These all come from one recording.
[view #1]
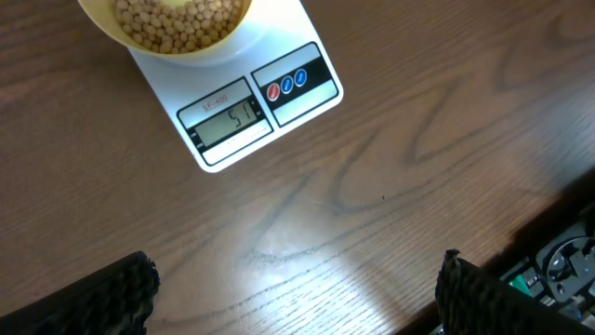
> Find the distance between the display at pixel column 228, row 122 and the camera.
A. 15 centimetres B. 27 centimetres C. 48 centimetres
B. 27 centimetres
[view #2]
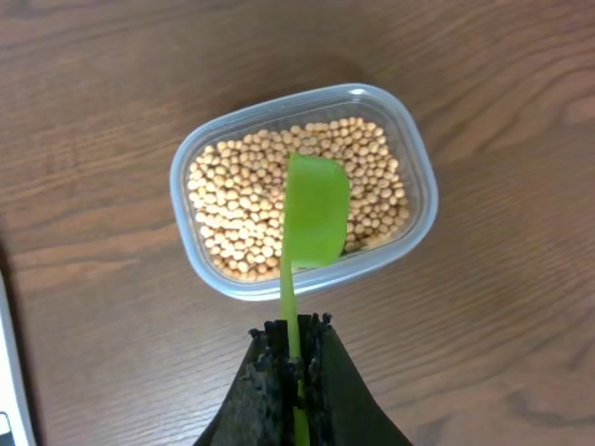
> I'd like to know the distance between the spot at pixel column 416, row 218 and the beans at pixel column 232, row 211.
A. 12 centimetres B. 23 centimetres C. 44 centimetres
A. 12 centimetres
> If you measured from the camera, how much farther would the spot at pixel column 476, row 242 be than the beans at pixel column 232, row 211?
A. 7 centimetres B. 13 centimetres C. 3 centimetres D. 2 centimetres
A. 7 centimetres
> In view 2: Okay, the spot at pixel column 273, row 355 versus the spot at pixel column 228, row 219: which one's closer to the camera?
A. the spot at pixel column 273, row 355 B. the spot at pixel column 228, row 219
A. the spot at pixel column 273, row 355
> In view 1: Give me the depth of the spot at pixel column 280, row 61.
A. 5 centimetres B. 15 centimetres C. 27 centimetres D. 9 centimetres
C. 27 centimetres
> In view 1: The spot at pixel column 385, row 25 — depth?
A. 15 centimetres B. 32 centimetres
B. 32 centimetres
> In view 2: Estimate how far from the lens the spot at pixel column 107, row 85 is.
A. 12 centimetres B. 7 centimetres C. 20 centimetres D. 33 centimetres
D. 33 centimetres
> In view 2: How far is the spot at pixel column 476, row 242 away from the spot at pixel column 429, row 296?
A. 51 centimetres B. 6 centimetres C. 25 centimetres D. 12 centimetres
B. 6 centimetres
